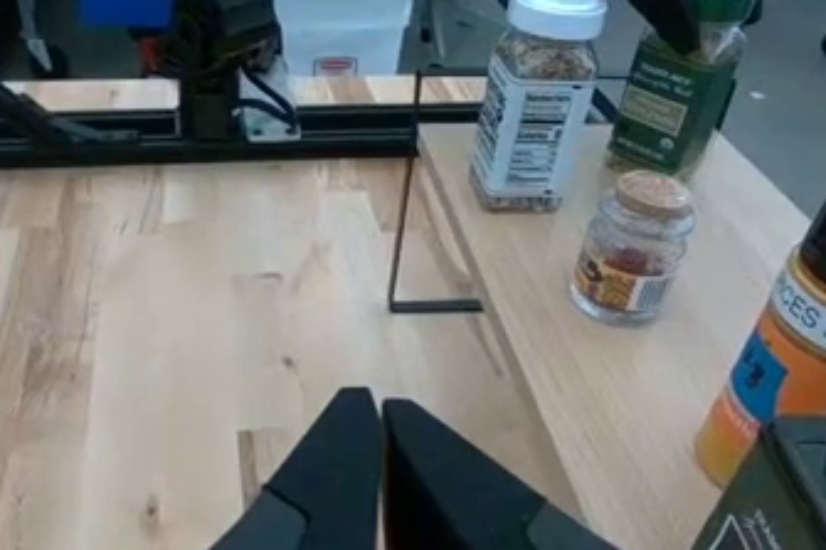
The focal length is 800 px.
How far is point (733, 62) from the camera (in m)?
0.418
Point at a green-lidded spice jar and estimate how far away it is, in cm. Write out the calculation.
Position in the image: (681, 85)
Edges: (634, 59), (730, 91)
Apparent size = sqrt((730 - 634)^2 + (91 - 59)^2) = 101 px
Actual size: about 5.4 cm
Depth = focal length * actual size / apparent size = 800 * 5.4 / 101 = 42.8 cm
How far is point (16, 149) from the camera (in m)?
0.720
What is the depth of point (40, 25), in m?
2.778
